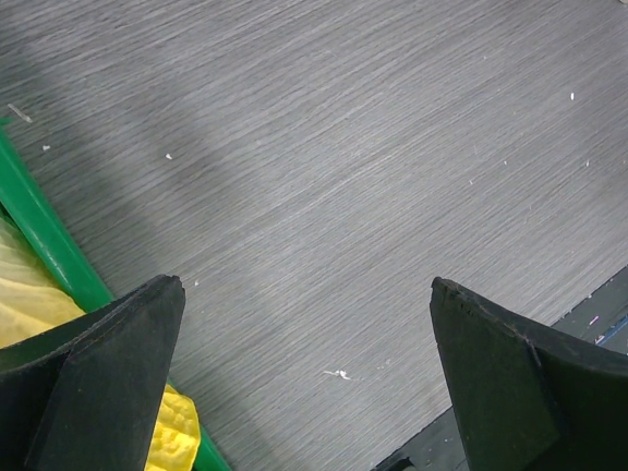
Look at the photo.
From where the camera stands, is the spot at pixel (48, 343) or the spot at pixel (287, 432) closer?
The spot at pixel (48, 343)
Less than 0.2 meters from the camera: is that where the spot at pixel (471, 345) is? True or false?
True
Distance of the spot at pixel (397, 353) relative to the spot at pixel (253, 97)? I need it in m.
0.211 meters
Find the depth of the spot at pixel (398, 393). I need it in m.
0.334 meters
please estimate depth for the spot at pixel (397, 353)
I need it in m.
0.323 meters
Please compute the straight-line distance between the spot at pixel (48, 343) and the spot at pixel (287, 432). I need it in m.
0.247 meters
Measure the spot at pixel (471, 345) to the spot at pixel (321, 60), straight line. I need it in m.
0.189 meters
